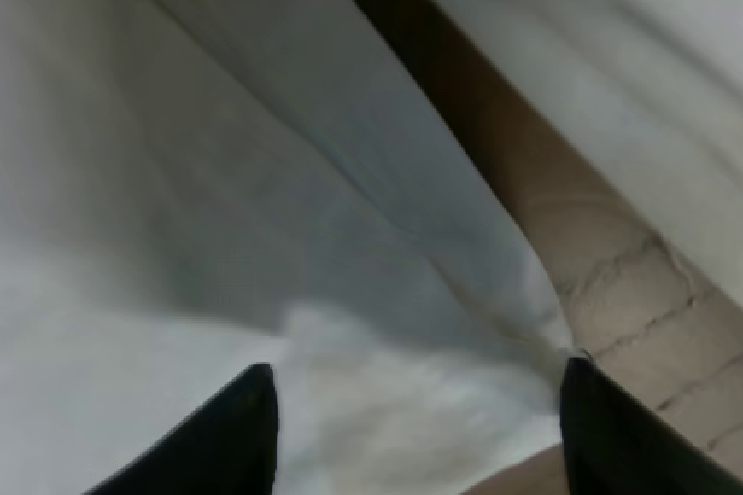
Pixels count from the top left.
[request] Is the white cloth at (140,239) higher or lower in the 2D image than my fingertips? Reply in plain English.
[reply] In the 2D image, the white cloth at (140,239) appears higher than the fingertips.
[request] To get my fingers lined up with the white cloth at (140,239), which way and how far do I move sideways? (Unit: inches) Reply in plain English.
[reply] Laterally, the white cloth at (140,239) lies away from the gripper tips by 2in left.
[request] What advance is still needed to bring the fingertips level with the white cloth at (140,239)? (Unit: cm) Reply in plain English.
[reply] Counting only the direction the gripper points, the white cloth at (140,239) is ahead of the jaw tips by 2cm.
